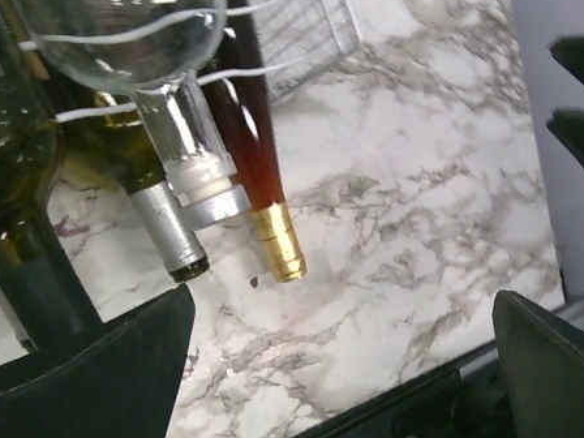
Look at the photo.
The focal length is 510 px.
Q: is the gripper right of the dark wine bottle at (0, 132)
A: Yep
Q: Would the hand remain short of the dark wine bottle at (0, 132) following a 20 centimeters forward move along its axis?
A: Nope
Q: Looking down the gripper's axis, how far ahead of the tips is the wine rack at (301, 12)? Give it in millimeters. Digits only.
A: 396
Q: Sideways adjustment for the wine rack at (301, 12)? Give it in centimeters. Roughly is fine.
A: 5 to the left
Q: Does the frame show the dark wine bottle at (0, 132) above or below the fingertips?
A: Above
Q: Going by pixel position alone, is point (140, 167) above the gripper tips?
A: Yep
